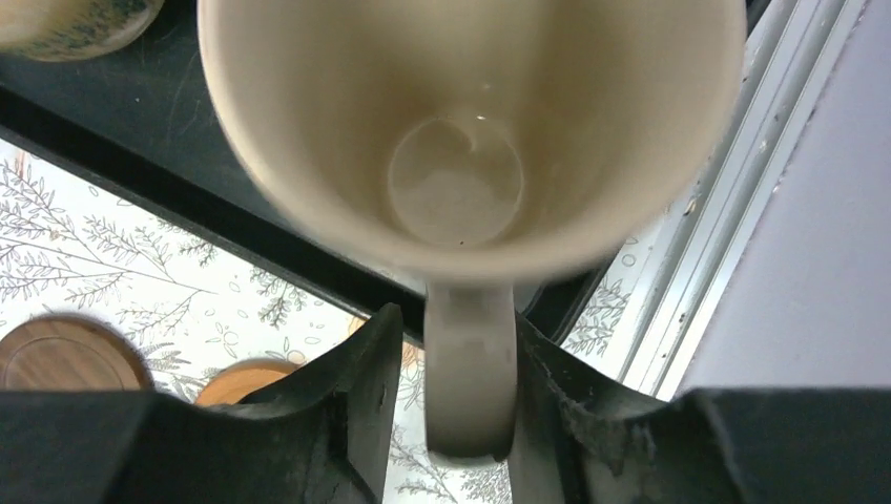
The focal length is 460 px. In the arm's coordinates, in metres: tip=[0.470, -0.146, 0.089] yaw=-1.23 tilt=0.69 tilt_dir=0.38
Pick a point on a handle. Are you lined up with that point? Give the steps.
Handle: pixel (462, 351)
Spot straight below the gripper: (447, 313)
Offset right in the picture ≈ 0.006 m
Offset up in the picture ≈ 0.008 m, after correcting for the viewing angle (in raw pixels, the point is below the landing spot)
Picture right, in the arm's axes = (cos(yaw), sin(yaw)) = (cos(-1.23), sin(-1.23)) = (0.334, -0.942)
Picture up, in the arm's axes = (-sin(yaw), cos(yaw)) = (0.942, 0.334)
Move = offset right × picture right + offset up × picture up = 0.006 × (0.334, -0.942) + 0.008 × (0.942, 0.334) = (0.010, -0.003) m
New position = tip + move = (0.470, -0.146) + (0.010, -0.003) = (0.480, -0.149) m
Distance to move = √(0.010² + (-0.003)²) = 0.010 m
Lined up (within 0.02 m)? 0.010 < 0.02, so yes
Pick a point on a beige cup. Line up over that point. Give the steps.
Beige cup: pixel (465, 135)
Spot straight below the gripper: (447, 313)
Offset right in the picture ≈ 0.006 m
Offset up in the picture ≈ 0.059 m
Picture right, in the arm's axes = (cos(yaw), sin(yaw)) = (cos(-1.23), sin(-1.23)) = (0.334, -0.942)
Picture up, in the arm's axes = (-sin(yaw), cos(yaw)) = (0.942, 0.334)
Move = offset right × picture right + offset up × picture up = 0.006 × (0.334, -0.942) + 0.059 × (0.942, 0.334) = (0.058, 0.014) m
New position = tip + move = (0.470, -0.146) + (0.058, 0.014) = (0.528, -0.132) m
Distance to move = √(0.058² + 0.014²) = 0.060 m
Lined up before moving (within 0.02 m)? 0.060 ≥ 0.02, so no
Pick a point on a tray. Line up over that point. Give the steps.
Tray: pixel (109, 114)
Spot straight below the gripper: (447, 313)
Offset right in the picture ≈ -0.170 m
Offset up in the picture ≈ 0.076 m
Picture right, in the arm's axes = (cos(yaw), sin(yaw)) = (cos(-1.23), sin(-1.23)) = (0.334, -0.942)
Picture up, in the arm's axes = (-sin(yaw), cos(yaw)) = (0.942, 0.334)
Move = offset right × picture right + offset up × picture up = -0.170 × (0.334, -0.942) + 0.076 × (0.942, 0.334) = (0.015, 0.186) m
New position = tip + move = (0.470, -0.146) + (0.015, 0.186) = (0.485, 0.040) m
Distance to move = √(0.015² + 0.186²) = 0.187 m
Lined up before moving (within 0.02 m)? 0.187 ≥ 0.02, so no
